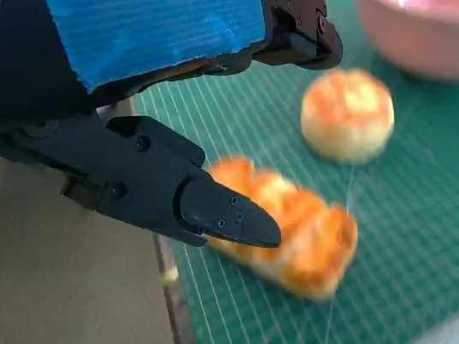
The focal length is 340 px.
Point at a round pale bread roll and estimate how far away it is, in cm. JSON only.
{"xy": [347, 115], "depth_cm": 24.5}
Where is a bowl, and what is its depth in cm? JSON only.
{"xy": [452, 3], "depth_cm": 36.7}
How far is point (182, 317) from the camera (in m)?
0.210
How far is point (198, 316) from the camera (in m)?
0.209
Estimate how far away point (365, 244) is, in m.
0.230
